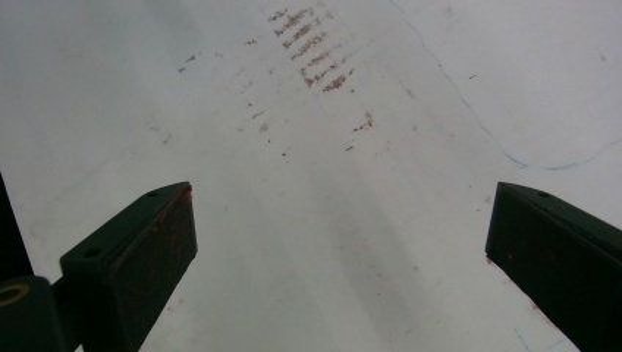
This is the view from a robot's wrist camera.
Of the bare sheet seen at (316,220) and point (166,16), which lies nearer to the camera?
bare sheet seen at (316,220)
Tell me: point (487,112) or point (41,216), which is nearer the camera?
point (487,112)
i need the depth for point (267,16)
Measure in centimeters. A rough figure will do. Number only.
27
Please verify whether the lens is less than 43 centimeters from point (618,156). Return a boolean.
true
